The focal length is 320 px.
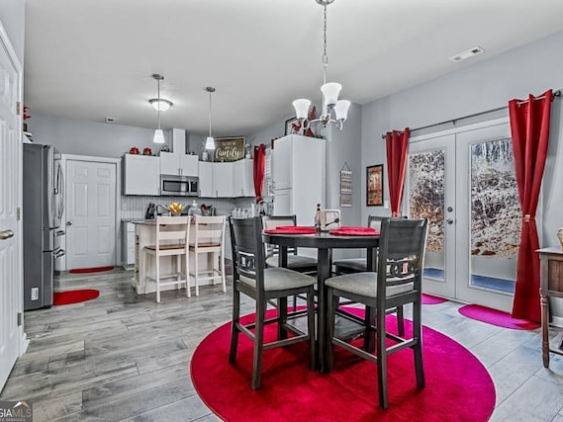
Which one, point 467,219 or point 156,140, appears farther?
point 156,140

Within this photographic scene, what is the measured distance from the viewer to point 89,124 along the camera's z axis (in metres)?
6.08

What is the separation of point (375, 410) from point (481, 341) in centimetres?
145

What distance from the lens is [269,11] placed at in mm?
2693

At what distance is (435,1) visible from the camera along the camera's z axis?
8.32ft

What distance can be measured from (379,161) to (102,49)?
144 inches

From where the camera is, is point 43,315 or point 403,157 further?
point 403,157

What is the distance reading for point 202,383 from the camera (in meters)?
1.96

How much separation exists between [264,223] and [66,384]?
191 centimetres

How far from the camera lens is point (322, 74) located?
3.94m

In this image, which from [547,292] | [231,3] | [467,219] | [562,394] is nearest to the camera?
[562,394]

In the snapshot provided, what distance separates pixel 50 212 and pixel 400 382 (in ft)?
12.1

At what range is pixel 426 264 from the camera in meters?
4.16

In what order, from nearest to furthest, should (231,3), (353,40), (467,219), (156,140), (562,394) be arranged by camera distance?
(562,394)
(231,3)
(353,40)
(467,219)
(156,140)

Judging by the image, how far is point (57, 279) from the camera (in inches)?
198

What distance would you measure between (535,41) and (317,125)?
2.75 meters

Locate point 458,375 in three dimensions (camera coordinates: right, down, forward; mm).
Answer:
(1139, 1055, 2061)

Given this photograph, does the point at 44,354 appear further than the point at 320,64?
No

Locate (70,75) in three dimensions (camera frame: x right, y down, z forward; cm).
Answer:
(-259, -167, 403)

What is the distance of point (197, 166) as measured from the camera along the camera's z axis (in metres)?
6.73

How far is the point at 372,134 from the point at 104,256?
17.1 ft

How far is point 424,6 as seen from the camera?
2.59 meters

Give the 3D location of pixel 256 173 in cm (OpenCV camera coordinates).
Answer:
(-48, -73, 630)
